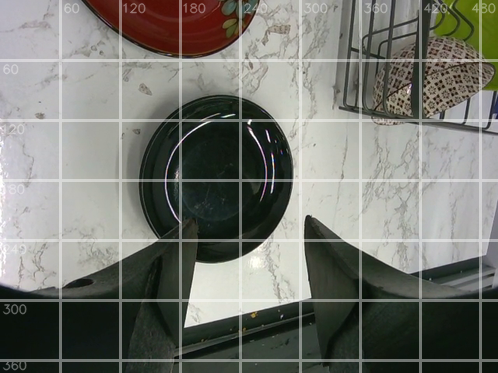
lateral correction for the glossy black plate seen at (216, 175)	left
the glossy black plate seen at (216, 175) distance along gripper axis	10.8 cm
